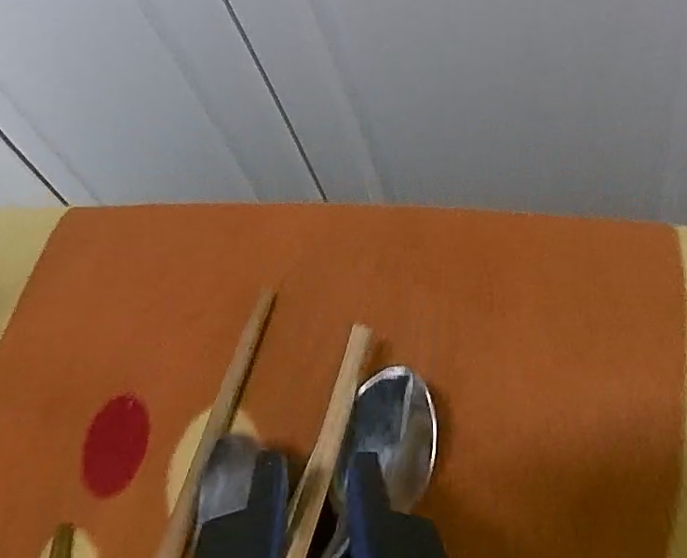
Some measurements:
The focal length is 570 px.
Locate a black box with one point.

Not in frame

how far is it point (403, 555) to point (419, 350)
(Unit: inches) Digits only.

3.3

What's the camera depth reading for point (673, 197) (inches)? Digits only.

19.2

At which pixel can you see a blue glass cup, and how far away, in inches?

Blue glass cup not found

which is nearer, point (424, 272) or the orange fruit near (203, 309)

Orange fruit not visible

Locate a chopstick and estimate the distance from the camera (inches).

(331, 409), 5.8 in

